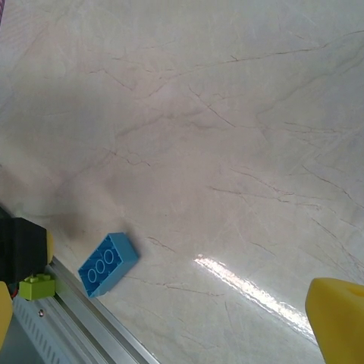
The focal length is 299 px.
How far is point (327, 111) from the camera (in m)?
0.182
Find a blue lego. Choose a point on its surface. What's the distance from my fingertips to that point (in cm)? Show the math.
Where the fingertips would meet: pixel (157, 295), depth ≈ 9.3 cm
Blue lego: pixel (108, 263), depth ≈ 27.4 cm
Ahead = object depth − fingertip depth = 27.4 − 9.3 = 18.1 cm
Right of the fingertips ≈ -4.3 cm
Down from the fingertips ≈ 3.9 cm
Straight-line distance = √(ahead² + right² + down²) = √(18.1² + (-4.3)² + 3.9²) = 19.0 cm
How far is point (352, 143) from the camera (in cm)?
17.2
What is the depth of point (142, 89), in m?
0.291
